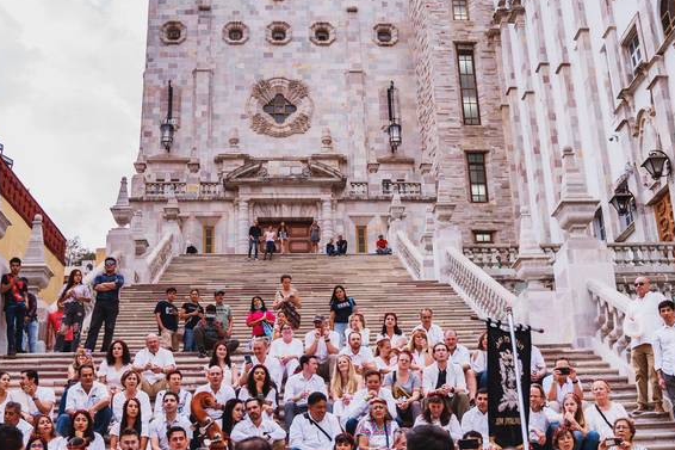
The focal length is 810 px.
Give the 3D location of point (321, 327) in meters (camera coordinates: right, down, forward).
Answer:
(-0.25, 1.56, 12.19)

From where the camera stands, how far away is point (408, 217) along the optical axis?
33.2 meters

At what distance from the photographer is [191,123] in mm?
38726

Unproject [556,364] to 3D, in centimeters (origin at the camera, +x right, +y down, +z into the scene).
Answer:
(291, 186, 1074)

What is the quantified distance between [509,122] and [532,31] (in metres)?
4.38

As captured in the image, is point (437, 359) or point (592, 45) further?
point (592, 45)

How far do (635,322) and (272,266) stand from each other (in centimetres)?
1466

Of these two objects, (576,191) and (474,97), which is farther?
(474,97)

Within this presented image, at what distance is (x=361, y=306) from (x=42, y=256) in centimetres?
704

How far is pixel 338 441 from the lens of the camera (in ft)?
26.5

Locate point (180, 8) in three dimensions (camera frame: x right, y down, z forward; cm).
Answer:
(-792, -1083, 4119)

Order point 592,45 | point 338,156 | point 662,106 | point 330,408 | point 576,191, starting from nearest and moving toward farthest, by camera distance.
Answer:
point 330,408, point 576,191, point 662,106, point 592,45, point 338,156

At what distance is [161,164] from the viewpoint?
124 feet

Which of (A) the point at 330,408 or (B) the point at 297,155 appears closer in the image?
(A) the point at 330,408

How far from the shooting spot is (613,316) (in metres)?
12.7

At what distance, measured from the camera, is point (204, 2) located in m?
41.2

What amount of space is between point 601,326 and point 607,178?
15.6 m

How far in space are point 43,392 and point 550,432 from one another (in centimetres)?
624

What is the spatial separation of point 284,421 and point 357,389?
46.0 inches

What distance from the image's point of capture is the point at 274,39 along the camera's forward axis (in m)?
41.2

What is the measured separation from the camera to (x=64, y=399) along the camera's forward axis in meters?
9.96

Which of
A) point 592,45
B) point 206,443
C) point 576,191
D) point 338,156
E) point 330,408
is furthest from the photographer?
point 338,156

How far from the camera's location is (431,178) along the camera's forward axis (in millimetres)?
34319
